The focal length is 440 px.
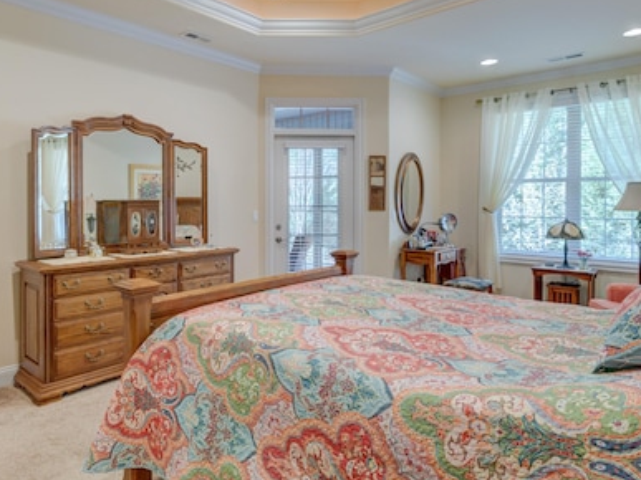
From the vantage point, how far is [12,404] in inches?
106

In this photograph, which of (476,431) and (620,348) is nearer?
(476,431)

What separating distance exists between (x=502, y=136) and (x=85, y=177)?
4.47 m

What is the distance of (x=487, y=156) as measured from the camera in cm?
545

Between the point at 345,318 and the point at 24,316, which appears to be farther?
the point at 24,316

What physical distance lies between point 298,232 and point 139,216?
1874 millimetres

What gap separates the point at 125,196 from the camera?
3.47 metres

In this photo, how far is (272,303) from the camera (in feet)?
6.68

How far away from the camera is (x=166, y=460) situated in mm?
1693

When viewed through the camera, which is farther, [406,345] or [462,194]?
[462,194]

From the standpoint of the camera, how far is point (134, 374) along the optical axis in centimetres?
178

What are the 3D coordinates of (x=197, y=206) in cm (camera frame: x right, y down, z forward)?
(-116, -32, 405)

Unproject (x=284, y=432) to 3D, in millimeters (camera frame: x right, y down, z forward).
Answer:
(-123, 606, 1445)

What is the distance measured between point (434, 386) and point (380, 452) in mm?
228

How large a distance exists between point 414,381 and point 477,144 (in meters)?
4.87

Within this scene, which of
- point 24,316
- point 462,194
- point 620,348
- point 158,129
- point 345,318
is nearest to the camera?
point 620,348

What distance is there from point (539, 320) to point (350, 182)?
10.1 ft

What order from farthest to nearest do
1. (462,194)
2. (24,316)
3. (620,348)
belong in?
(462,194)
(24,316)
(620,348)

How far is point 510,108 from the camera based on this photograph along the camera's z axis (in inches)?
207

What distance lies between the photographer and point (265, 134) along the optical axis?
4689 mm

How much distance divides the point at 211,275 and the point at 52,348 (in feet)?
4.33

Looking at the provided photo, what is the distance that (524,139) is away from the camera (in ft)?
17.1

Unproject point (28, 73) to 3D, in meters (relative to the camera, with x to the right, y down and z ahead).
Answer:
(-2.08, -1.19, 2.92)
